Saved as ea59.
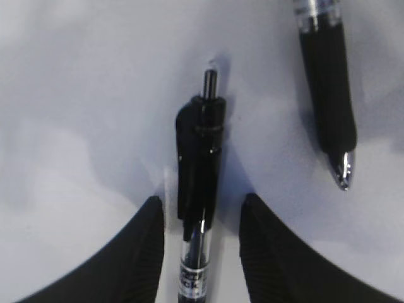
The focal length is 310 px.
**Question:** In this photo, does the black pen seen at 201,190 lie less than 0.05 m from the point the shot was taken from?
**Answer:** No.

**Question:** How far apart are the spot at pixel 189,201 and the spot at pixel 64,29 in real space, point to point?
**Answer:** ~0.070 m.

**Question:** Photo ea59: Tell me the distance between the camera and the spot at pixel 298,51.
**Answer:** ~0.095 m.

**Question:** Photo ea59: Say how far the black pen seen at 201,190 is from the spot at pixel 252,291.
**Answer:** ~0.036 m.

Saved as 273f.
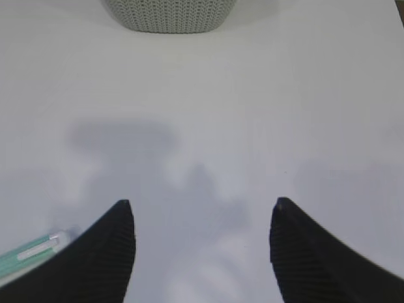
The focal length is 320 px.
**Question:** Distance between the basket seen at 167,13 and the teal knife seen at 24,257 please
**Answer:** ~0.243 m.

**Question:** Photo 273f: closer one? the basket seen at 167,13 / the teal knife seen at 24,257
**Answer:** The teal knife.

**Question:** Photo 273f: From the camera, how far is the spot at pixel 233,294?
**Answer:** ~0.260 m.

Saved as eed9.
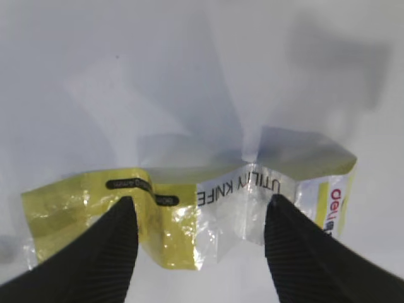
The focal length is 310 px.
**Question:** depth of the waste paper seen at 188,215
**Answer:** ~0.118 m.

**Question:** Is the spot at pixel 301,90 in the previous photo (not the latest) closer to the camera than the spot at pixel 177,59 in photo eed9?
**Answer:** No.

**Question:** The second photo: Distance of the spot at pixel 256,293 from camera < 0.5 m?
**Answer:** Yes.

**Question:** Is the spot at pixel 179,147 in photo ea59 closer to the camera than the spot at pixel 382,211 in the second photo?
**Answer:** Yes.

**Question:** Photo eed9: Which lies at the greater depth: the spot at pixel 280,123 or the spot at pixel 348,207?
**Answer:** The spot at pixel 348,207.

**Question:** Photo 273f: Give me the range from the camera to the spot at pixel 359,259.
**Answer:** ~0.079 m.

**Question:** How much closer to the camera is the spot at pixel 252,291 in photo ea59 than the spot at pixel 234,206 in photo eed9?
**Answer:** 0.035 m.

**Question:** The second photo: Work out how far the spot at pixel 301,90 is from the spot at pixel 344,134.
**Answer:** ~0.062 m.

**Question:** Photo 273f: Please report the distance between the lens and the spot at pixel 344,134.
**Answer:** ~0.317 m.

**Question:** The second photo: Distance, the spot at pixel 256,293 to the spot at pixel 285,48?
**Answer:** ~0.248 m.

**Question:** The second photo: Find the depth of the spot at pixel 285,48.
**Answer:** ~0.350 m.

